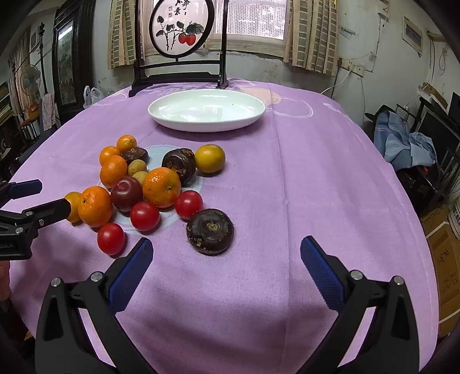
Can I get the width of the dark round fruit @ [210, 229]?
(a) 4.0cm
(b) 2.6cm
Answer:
(a)
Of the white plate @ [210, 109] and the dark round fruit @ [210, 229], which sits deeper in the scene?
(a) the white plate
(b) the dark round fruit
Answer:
(a)
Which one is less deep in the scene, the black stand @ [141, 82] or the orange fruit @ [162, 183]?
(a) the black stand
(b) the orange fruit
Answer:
(b)
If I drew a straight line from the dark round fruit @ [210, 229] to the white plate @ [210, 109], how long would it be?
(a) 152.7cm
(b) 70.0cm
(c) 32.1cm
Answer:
(c)
